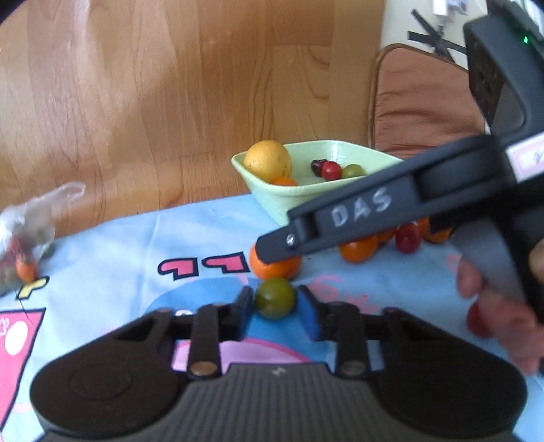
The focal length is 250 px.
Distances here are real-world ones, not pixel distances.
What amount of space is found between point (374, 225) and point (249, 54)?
300 millimetres

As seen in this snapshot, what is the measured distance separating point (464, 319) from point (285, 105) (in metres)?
0.33

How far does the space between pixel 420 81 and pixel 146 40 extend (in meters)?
0.42

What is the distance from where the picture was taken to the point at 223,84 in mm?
278

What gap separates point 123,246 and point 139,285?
0.240 ft

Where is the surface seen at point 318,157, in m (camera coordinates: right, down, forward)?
(0.059, -0.114, 0.362)

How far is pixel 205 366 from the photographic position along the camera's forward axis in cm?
5.9

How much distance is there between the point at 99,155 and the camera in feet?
0.91

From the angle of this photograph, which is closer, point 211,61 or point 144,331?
point 144,331

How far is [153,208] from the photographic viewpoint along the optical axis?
0.31 meters

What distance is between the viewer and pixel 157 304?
0.548 ft

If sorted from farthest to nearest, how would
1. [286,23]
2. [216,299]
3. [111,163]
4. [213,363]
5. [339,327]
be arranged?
[111,163], [286,23], [216,299], [339,327], [213,363]

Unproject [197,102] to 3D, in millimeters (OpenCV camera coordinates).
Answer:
(-104, -169, 283)

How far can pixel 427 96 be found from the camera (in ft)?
1.12

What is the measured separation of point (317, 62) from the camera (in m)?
0.29

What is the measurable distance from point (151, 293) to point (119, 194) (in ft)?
0.69

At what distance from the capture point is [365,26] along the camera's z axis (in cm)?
25.7

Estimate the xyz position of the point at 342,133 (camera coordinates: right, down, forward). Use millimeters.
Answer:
(101, -159, 370)

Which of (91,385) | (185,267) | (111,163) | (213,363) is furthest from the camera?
(111,163)

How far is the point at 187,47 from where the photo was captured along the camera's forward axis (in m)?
0.23

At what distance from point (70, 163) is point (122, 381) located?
37.3 centimetres

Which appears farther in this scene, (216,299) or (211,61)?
(211,61)
